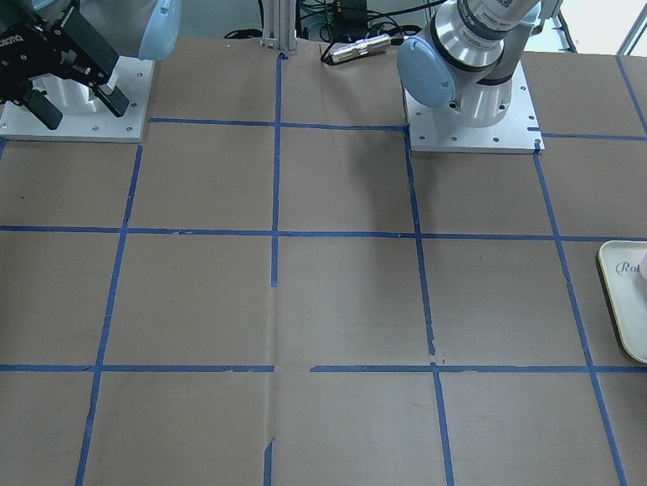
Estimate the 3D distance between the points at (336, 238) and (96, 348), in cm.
41.0
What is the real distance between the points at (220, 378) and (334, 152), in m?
0.47
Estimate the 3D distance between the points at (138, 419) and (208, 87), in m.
0.66
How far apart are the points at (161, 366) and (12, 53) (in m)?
0.47
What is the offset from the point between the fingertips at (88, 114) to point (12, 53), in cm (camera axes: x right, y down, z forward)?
-3.9, -3.3, -7.0
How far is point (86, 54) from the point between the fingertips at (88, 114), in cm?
9.9
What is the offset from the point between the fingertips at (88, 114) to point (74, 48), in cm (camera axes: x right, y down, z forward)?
2.5, -2.8, -9.4
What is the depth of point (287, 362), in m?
0.86
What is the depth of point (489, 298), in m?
0.93
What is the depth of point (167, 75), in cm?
114.6
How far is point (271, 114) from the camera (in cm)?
109.9
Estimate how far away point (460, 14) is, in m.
0.82
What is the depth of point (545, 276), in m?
0.95
